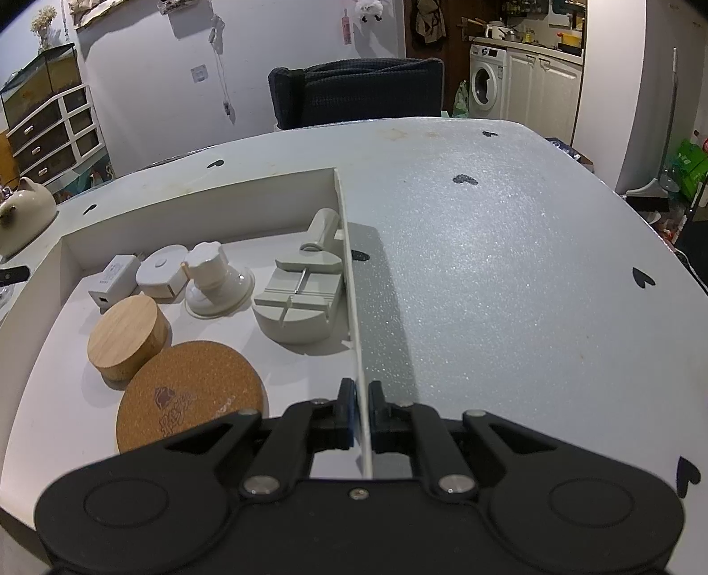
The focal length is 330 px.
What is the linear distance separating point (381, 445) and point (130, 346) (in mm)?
179

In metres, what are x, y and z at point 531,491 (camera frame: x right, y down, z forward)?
(0.033, 0.037, 0.046)

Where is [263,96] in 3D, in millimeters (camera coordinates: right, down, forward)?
(-307, -647, 961)

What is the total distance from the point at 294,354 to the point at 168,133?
119.6cm

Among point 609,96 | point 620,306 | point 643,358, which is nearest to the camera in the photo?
point 643,358

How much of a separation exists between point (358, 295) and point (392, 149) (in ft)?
0.87

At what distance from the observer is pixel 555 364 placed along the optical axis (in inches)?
6.46

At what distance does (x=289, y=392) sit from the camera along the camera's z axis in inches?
6.66

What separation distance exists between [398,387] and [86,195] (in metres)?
0.70

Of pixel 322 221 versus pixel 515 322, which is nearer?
pixel 515 322

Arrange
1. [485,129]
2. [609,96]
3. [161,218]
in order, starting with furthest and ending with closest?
[609,96], [485,129], [161,218]

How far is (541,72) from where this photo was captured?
4.908ft

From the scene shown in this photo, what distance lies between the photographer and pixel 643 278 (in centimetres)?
20.7

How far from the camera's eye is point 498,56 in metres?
1.89

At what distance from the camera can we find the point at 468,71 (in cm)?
247.4

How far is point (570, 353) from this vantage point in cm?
16.8

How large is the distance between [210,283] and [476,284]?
0.18 m

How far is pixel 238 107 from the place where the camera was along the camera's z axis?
0.98 m

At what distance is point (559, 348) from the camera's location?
0.17 metres

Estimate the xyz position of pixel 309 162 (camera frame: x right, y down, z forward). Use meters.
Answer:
(-0.057, -0.157, 0.396)

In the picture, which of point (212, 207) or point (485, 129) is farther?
point (485, 129)

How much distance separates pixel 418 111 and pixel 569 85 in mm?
1424

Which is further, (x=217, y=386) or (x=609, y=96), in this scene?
(x=609, y=96)
